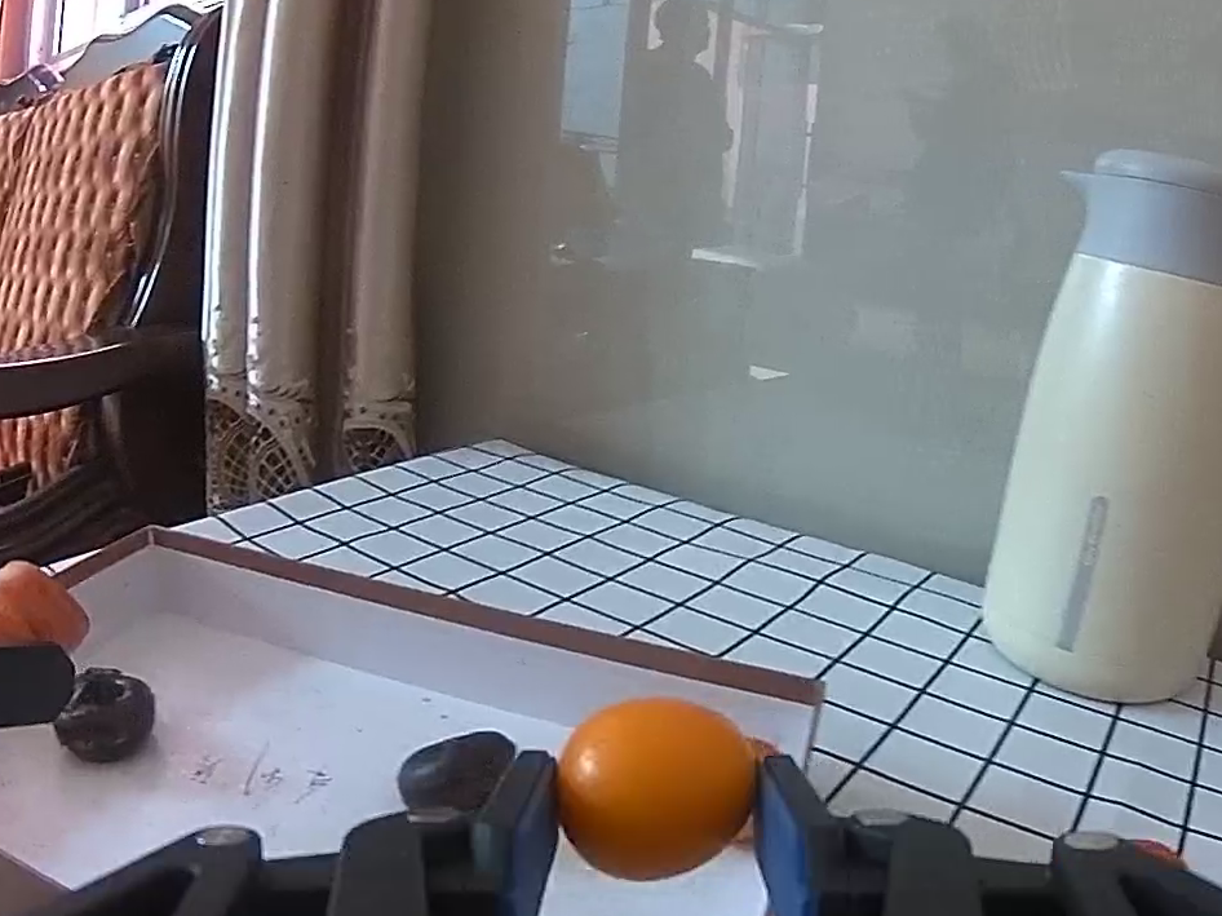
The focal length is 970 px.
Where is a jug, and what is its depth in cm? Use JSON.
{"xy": [1147, 434], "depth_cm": 41.7}
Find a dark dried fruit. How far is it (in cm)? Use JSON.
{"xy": [103, 706], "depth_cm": 32.8}
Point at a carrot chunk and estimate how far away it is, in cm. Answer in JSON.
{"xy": [20, 609], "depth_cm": 18.9}
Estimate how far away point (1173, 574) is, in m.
0.43
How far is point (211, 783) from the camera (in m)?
0.33
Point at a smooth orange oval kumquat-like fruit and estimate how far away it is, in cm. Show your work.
Position in the image: (659, 786)
Endpoints: (660, 698), (660, 879)
Size in pixels = 879 - 698 = 181 px
True size ≈ 2.7 cm
Distance = focal length · true size / size in pixels = 970 · 2.7 / 181 = 14.5 cm
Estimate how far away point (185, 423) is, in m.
0.85
